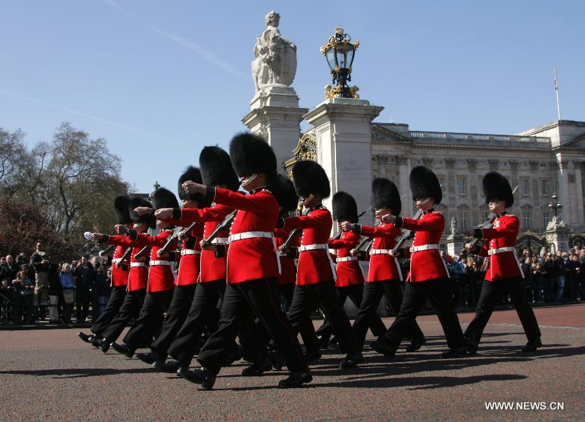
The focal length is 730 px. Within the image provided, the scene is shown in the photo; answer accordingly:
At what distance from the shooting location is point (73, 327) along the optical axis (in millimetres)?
13523

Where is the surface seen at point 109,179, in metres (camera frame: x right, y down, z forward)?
(-10.20, -1.76, 40.53)

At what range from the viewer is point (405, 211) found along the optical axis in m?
50.0

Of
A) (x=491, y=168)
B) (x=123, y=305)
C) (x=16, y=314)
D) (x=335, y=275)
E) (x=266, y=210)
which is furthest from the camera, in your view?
(x=491, y=168)

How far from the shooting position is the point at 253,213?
5273 mm

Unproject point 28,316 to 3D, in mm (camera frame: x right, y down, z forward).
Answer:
(-5116, 2045, 14086)

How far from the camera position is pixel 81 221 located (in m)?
40.9

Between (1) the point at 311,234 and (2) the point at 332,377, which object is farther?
(1) the point at 311,234

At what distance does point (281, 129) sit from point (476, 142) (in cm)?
4455

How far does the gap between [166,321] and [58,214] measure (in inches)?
1455

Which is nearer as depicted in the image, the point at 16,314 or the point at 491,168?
the point at 16,314

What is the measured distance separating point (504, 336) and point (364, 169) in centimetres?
409

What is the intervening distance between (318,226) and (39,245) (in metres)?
9.89

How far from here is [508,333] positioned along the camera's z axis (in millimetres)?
9016

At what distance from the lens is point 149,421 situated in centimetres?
409

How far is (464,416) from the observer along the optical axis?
12.9ft

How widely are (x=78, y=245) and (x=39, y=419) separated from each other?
109ft

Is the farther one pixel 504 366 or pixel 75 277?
pixel 75 277

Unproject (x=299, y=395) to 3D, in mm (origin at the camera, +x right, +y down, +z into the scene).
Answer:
(45, 1214, 4793)

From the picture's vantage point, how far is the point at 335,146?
38.6ft

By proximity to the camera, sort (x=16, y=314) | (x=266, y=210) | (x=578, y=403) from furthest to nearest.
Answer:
(x=16, y=314)
(x=266, y=210)
(x=578, y=403)

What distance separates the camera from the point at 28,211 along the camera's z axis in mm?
33062

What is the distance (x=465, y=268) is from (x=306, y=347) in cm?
1052
